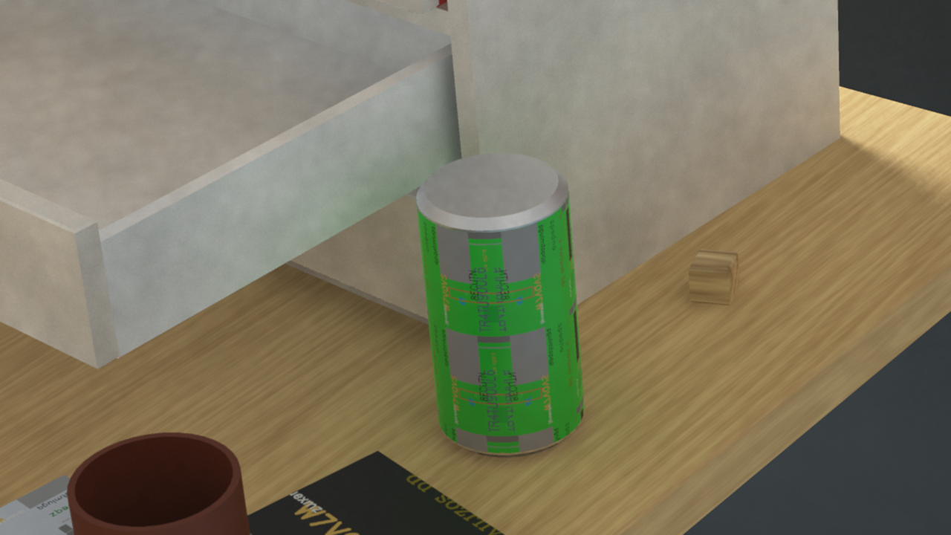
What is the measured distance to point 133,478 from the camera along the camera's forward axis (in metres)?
1.164

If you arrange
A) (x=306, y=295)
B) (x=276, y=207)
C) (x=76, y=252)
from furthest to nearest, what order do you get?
(x=306, y=295) > (x=276, y=207) > (x=76, y=252)

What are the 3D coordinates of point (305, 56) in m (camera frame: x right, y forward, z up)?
(-0.084, 1.446, 0.104)

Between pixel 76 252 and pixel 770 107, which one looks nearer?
pixel 76 252

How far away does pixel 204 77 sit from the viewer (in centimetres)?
143.4

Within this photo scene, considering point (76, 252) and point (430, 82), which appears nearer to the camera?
point (76, 252)

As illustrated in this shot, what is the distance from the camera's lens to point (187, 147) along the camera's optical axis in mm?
1371

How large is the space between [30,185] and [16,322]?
129 millimetres

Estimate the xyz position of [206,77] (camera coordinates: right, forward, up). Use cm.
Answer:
(-13.2, 143.4, 9.3)

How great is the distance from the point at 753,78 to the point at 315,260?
237mm

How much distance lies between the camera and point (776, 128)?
1.486 m

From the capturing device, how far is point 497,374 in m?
1.271

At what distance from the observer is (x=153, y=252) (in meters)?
1.214

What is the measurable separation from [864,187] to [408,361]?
0.878 feet

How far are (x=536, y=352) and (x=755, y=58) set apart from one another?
259 millimetres

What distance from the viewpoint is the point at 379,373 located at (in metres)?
1.367

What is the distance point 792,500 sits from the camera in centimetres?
224.0

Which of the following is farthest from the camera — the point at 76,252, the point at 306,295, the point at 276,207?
the point at 306,295

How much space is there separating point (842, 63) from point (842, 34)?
2.2 centimetres

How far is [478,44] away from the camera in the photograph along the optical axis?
1.295 metres

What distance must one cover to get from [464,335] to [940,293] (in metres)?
0.274

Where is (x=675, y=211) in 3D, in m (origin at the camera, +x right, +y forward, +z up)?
(0.099, 1.443, 0.028)

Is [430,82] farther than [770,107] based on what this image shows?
No
